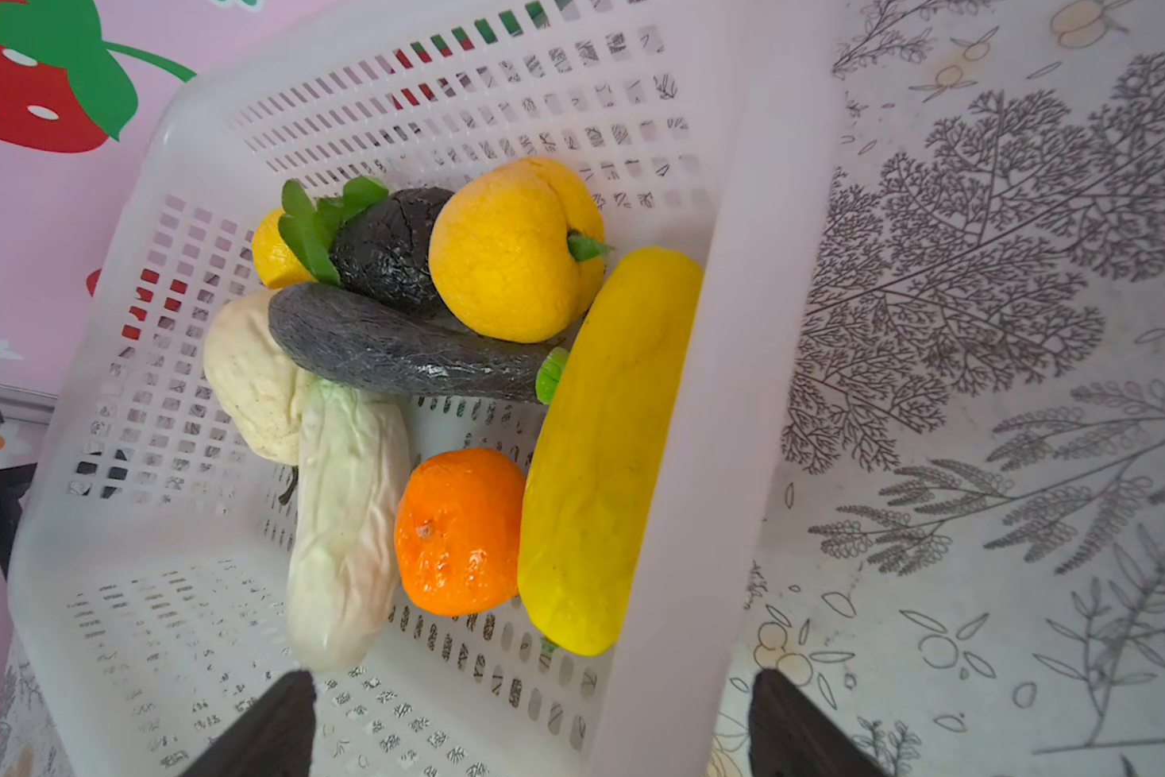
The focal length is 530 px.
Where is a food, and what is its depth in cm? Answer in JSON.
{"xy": [516, 244], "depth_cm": 17.3}
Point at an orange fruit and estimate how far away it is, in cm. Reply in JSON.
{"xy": [463, 499], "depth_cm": 18.1}
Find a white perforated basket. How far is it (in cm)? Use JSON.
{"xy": [632, 56], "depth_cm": 14.9}
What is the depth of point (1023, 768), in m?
0.129
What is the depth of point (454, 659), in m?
0.230
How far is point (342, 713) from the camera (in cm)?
21.3
